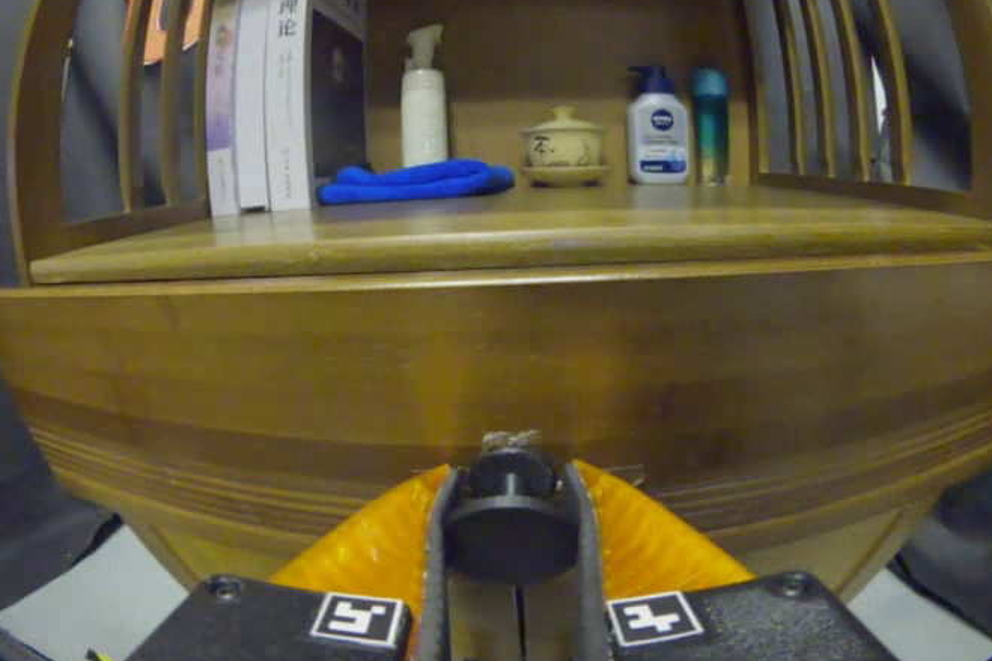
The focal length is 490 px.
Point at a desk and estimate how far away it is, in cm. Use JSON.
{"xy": [506, 240], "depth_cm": 16.5}
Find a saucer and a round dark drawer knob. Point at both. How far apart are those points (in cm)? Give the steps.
Saucer: pixel (565, 179), depth ≈ 42.9 cm
Round dark drawer knob: pixel (508, 512), depth ≈ 10.6 cm
Gap in the image plane ≈ 17.4 cm
Depth gap = 42.9 - 10.6 = 32.3 cm
Distance = sqrt(gap in the image plane^2 + depth gap^2) = sqrt(17.4^2 + 32.3^2) = 36.7 cm
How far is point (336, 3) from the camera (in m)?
0.362
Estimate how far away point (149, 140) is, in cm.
27.9
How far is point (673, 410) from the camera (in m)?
0.161
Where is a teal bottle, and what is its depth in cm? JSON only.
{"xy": [709, 124], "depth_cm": 46.0}
